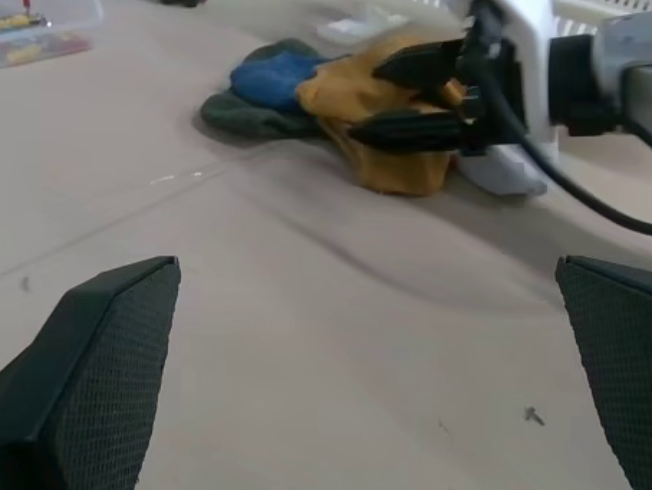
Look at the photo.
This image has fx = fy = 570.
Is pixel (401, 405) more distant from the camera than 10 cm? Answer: Yes
